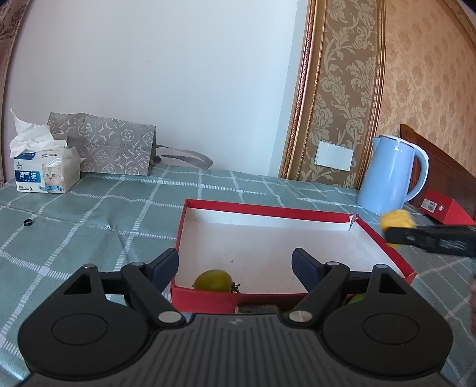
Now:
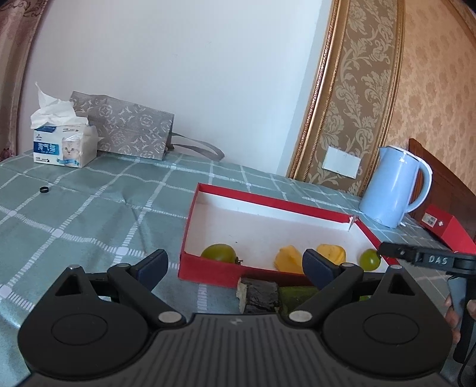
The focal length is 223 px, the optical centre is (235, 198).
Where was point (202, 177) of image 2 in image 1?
[191, 189]
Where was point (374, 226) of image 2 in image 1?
[374, 219]
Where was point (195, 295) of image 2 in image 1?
hidden
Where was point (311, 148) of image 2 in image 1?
[302, 145]
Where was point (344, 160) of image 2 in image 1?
[337, 153]
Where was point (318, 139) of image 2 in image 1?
[307, 135]
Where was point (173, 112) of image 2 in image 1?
[154, 123]
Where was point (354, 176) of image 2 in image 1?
[348, 169]
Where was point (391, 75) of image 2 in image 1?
[376, 62]
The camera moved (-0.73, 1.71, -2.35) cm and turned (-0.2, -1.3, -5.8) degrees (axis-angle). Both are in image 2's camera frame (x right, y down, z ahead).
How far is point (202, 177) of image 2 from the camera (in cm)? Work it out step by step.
Same point in image 1: (191, 189)
Lens distortion: small
With the camera's turn undone = (191, 189) rotated by (0.2, 1.3, 5.8) degrees = (197, 184)
Parallax in y = 184 - 177 = 7 px, too small to triangulate
Depth ≈ 49.2 cm
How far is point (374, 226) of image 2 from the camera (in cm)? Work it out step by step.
Same point in image 1: (374, 219)
Lens distortion: too large to triangulate
Depth ≈ 52.0 cm
